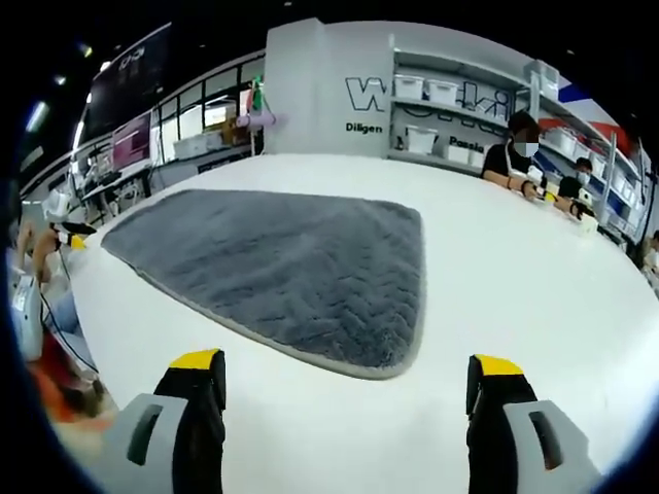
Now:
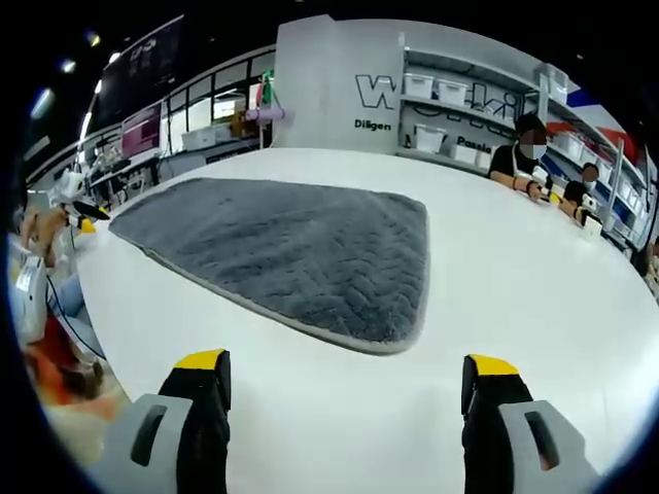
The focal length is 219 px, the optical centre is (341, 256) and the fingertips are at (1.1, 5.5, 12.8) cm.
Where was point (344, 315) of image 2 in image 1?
[339, 340]
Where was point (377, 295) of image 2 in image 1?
[372, 316]
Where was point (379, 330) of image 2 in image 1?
[376, 354]
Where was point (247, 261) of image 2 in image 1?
[238, 283]
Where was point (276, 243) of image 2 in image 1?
[267, 261]
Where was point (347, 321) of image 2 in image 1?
[343, 346]
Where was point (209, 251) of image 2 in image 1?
[200, 271]
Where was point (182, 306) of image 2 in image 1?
[175, 330]
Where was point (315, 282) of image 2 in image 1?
[308, 304]
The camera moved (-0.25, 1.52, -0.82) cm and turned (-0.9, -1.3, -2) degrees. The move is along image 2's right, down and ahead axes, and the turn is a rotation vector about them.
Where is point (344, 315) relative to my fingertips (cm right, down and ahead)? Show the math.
Same point in image 1: (339, 340)
Lens distortion: too large to triangulate
Estimated depth ≈ 17.5 cm
Right of the camera = (x - centre x) · depth / focal length = (344 - 341) · 17.5 / 219 = 0.2 cm
Down from the camera = (y - centre y) · depth / focal length = (315 - 256) · 17.5 / 219 = 4.7 cm
Offset = (right, down, depth) - fingertips = (0.2, 4.7, 17.5) - (1.1, 5.5, 12.8) = (-0.9, -0.8, 4.7) cm
Between the fingers? no
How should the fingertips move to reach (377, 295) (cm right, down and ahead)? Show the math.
Same point in image 1: (372, 316)
Lens distortion: small
Without the rotation = (372, 316) rotated by (0.9, 1.3, 2) degrees = (375, 314)
Shift in y = 314 - 295 = 19 px
Pixels from centre = 314 - 256 = 58 px
Depth = (focal length · move down - pixels from centre · move ahead) / shift = (219 · 1.52 - 58 · (-0.82)) / 19 = (332.88 - (-47.56)) / 19 = 380.44 / 19 = 20.0 cm
Right of the camera ≈ 3.4 cm
Down from the camera ≈ 3.7 cm
Offset = (right, down, depth) - fingertips = (3.4, 3.7, 20.0) - (1.1, 5.5, 12.8) = (2.3, -1.8, 7.2) cm
Between the fingers? no
